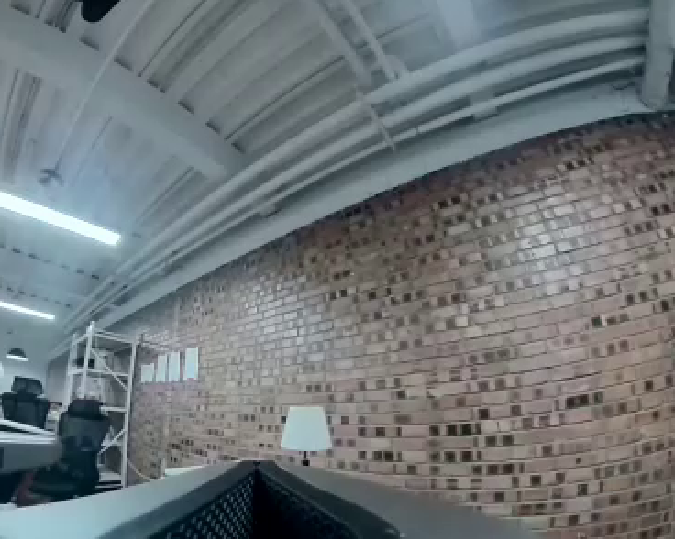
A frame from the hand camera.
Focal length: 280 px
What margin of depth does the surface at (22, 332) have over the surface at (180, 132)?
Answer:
1.36 metres
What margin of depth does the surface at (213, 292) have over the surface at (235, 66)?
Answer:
0.77 metres
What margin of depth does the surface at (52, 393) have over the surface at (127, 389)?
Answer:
0.56 metres
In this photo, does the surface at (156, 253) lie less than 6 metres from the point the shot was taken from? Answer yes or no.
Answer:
Yes
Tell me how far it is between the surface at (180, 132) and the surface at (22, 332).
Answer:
5.25 metres
